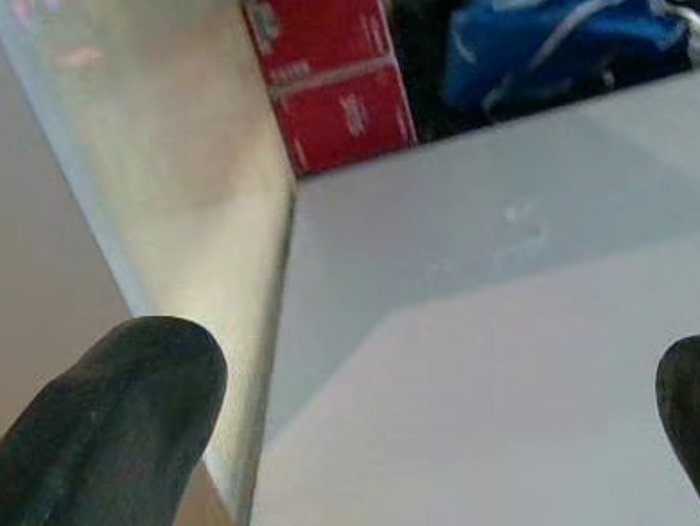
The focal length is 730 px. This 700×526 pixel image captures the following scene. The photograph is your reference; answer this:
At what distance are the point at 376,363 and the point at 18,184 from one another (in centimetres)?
20.7

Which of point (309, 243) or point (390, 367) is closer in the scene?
point (390, 367)

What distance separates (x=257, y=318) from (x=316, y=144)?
392 millimetres

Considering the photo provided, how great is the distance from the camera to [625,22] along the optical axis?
847 millimetres

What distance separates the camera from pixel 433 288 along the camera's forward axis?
18.54 inches

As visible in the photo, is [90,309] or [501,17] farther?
[501,17]

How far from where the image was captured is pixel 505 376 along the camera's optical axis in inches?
14.03

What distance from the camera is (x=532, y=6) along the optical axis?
865 millimetres

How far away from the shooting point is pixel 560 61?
0.870 meters

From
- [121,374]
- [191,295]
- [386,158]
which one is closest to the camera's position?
[121,374]

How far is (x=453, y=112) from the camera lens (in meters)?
0.935

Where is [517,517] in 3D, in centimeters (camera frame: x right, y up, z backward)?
(6.2, -9.5, -26.6)

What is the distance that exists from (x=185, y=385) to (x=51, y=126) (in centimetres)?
21.8

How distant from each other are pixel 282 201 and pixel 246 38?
7.32 inches

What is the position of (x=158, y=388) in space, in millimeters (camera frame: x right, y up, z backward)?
(-22, -14, -84)

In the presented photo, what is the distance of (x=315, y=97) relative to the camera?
2.748ft

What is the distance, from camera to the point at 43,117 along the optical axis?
27.5 centimetres

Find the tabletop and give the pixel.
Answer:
(559, 397)
